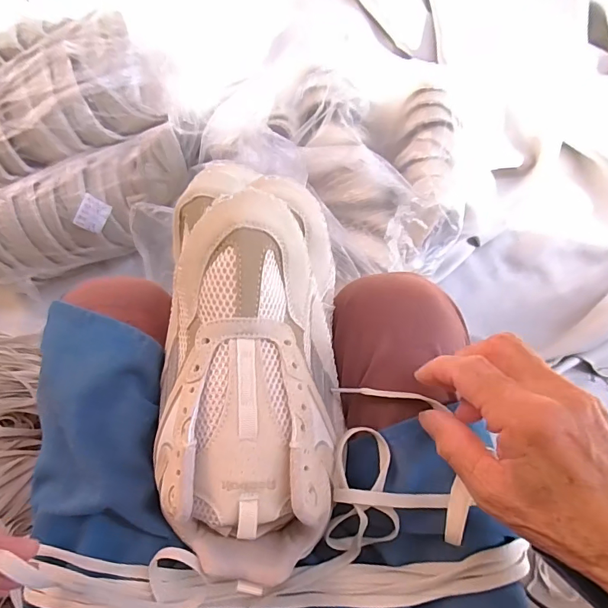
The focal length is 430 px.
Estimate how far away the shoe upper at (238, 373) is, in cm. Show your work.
Opposite edges: (273, 177), (241, 580)
Real size: about 24.9 cm
Size in pixels = sqrt((273 - 241)^2 + (580 - 177)^2) = 404 px
Distance from the camera = focal length * real size / size in pixels = 430 * 24.9 / 404 = 26.5 cm
